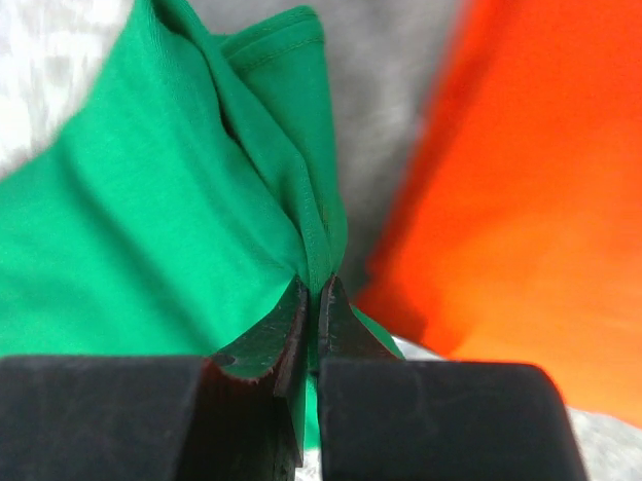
Input: Give me the range from the camera to the spot at (x=508, y=275). Use centimeters. Round it. Answer in a sentence.
Output: In this image, the depth of the spot at (x=508, y=275) is roughly 16 cm.
Input: From the camera, how far is the spot at (x=114, y=338) (centimeters)? Round it. Answer in a sentence.
Output: From the lens, the spot at (x=114, y=338) is about 22 cm away.
Input: is the spot at (x=471, y=270) nearer to camera compared to the spot at (x=487, y=10)
Return a boolean.
Output: False
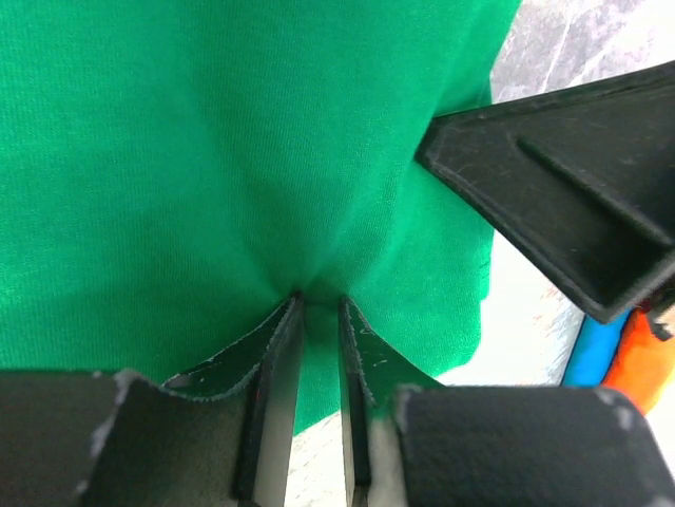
Input: Give me the range from the camera to the spot at (x=97, y=354). Use centimeters. Round it. Answer in a sentence.
Output: In this image, the depth of the spot at (x=97, y=354) is roughly 11 cm.
Input: From the camera, how far is the spot at (x=201, y=338) (centimeters)? Round it. Answer in a sentence.
Output: From the lens, the spot at (x=201, y=338) is about 13 cm away.
Input: is the spot at (x=97, y=227) nearer to camera compared to the spot at (x=431, y=133)
Return a boolean.
Output: True
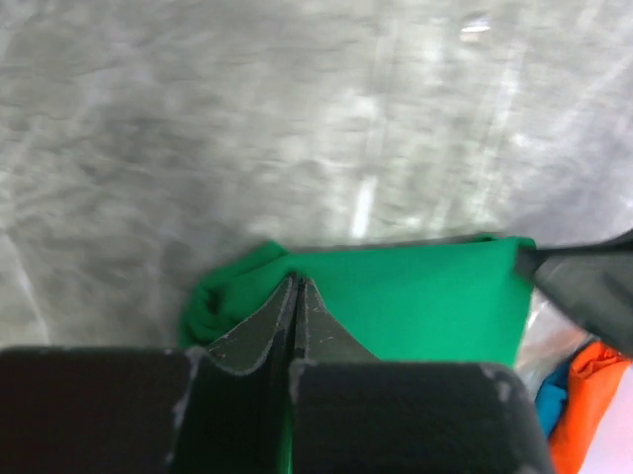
Input: Give me the range from the camera to the spot at (x=244, y=295). Use centimeters. Round it. Answer in a sentence.
Output: In this image, the depth of the spot at (x=244, y=295) is roughly 14 cm.
Input: From the camera, how far is the spot at (x=30, y=33) (centimeters)? Round it. Answer in a sentence.
Output: From the lens, the spot at (x=30, y=33) is about 9 cm away.
Input: is the spot at (x=20, y=313) nearer to camera compared to the spot at (x=481, y=42)
Return a boolean.
Output: True
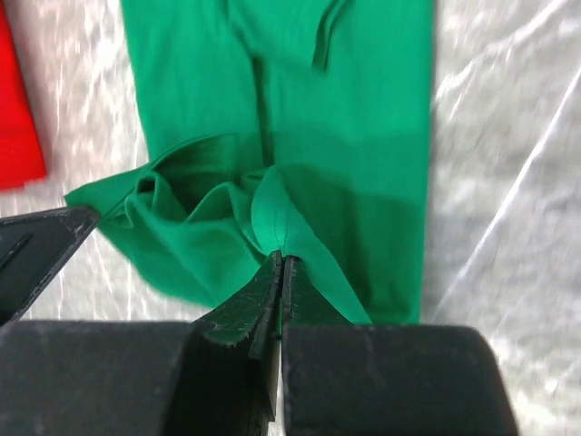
Input: Give me the range from the camera to the spot at (x=339, y=99). Use centimeters. Round it. Answer in a sentence.
Output: In this image, the depth of the spot at (x=339, y=99) is roughly 22 cm.
Input: From the camera, how far is the spot at (x=398, y=145) (centimeters)? Round it. Answer in a sentence.
Output: From the lens, the spot at (x=398, y=145) is about 21 cm away.
Input: is the spot at (x=95, y=116) nearer to camera compared to the spot at (x=187, y=167)
Return a boolean.
Output: False
